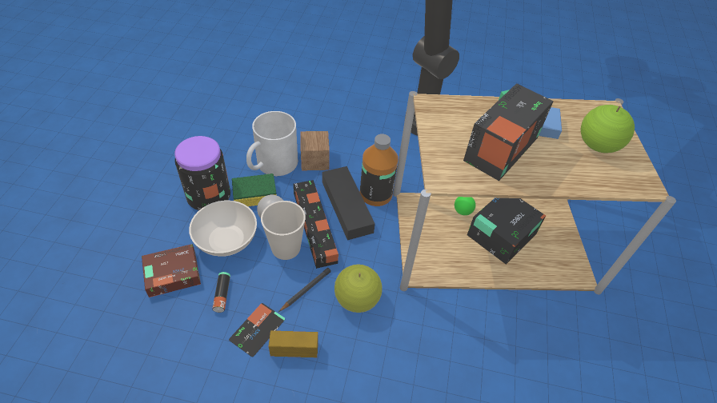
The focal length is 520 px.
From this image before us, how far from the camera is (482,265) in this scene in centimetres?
98.3

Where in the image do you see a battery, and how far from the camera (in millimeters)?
(221, 292), 901 millimeters

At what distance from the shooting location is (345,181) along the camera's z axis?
1068 millimetres

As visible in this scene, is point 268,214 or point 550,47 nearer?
point 268,214

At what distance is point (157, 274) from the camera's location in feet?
2.98

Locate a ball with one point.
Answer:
[464, 205]

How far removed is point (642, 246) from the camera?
1041mm

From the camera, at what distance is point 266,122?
110.0 centimetres

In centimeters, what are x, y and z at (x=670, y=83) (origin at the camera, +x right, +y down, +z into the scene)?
(84.8, -32.1, 140.5)

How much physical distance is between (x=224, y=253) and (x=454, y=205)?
0.46m

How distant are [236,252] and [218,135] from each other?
1.163 feet

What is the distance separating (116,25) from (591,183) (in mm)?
1306

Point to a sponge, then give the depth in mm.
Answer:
(253,189), 1040 mm

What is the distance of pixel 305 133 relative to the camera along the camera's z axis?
1.11 meters

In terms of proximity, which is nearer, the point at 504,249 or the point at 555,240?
the point at 504,249

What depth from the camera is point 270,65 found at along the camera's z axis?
53.63 inches

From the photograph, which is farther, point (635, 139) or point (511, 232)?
point (511, 232)

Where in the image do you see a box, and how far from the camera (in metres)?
(170,270), 0.914 metres

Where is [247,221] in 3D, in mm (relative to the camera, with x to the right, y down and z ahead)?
(-215, 40, 1003)

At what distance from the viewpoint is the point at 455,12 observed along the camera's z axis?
1584mm

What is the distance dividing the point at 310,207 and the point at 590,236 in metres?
0.57
